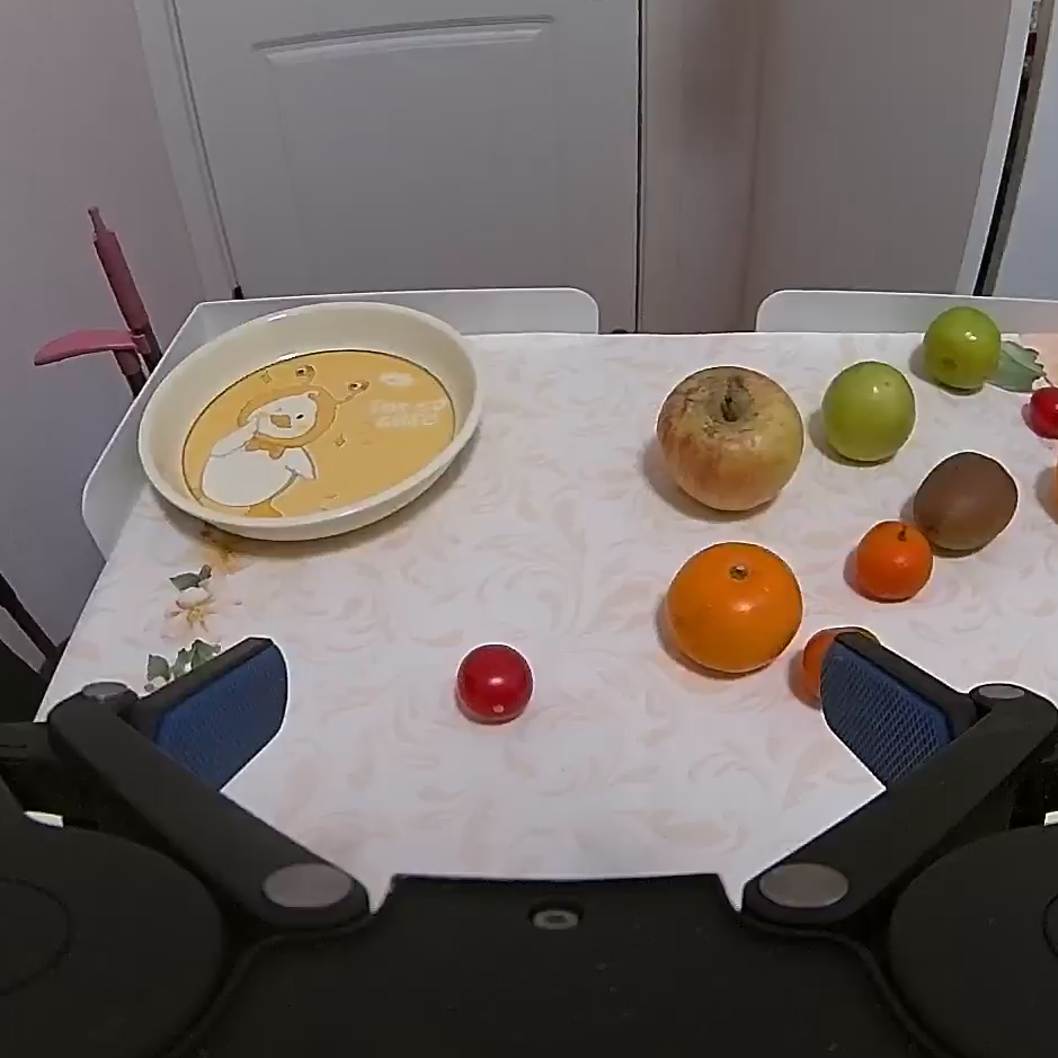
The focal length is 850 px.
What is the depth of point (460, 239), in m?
1.45
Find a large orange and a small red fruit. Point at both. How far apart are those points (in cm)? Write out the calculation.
Large orange: pixel (731, 606), depth ≈ 33.3 cm
Small red fruit: pixel (496, 683), depth ≈ 33.4 cm
Difference across the image ≈ 10.0 cm
Depth difference = 33.4 − 33.3 = 0.1 cm
Total distance = √(difference across the image² + depth difference²) = √(10.0² + 0.1²) = 10.0 cm
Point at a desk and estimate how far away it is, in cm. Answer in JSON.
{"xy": [568, 779], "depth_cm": 31.9}
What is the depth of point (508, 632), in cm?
37.6
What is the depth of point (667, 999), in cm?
5.0
